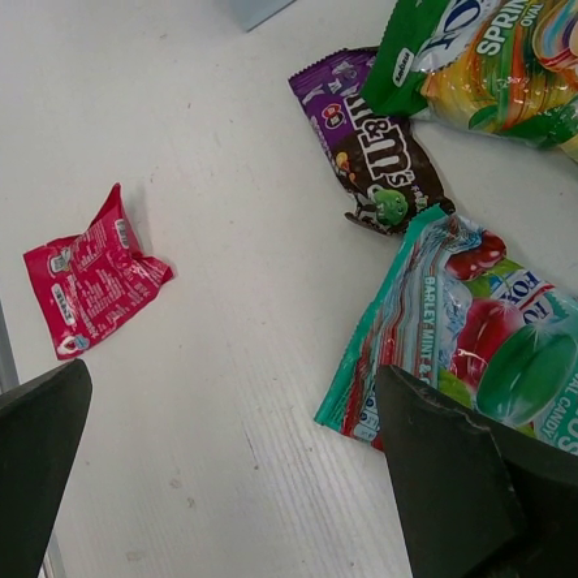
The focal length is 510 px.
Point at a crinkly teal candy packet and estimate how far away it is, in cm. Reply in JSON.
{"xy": [557, 365], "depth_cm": 22.0}
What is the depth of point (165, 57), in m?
0.373
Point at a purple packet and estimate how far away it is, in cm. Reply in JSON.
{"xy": [380, 165], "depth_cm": 27.7}
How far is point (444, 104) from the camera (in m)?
0.263
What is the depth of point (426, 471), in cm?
10.9
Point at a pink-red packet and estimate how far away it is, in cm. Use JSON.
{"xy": [91, 279], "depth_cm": 34.8}
